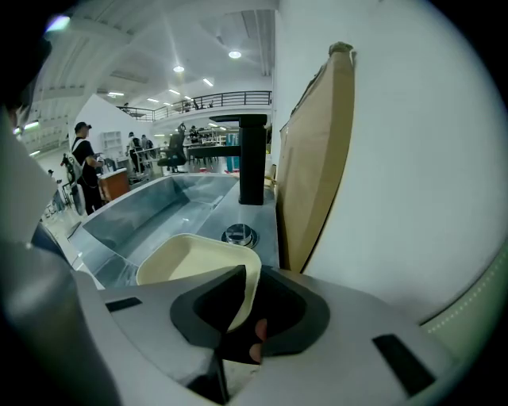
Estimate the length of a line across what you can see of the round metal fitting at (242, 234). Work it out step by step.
Real size ≈ 4.5 cm
Edges: (225, 231), (256, 237)
Apparent size = √((256 − 225)² + (237 − 231)²) = 32 px
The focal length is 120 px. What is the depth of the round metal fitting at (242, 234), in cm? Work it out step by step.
Distance = focal length × real size / apparent size = 120 × 4.5 / 32 = 16.9 cm
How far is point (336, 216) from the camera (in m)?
0.083
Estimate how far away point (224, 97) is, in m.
4.619
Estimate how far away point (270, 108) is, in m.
4.880
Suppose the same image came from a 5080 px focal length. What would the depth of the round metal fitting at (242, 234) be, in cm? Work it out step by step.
Distance = focal length × real size / apparent size = 5080 × 4.5 / 32 = 714.4 cm
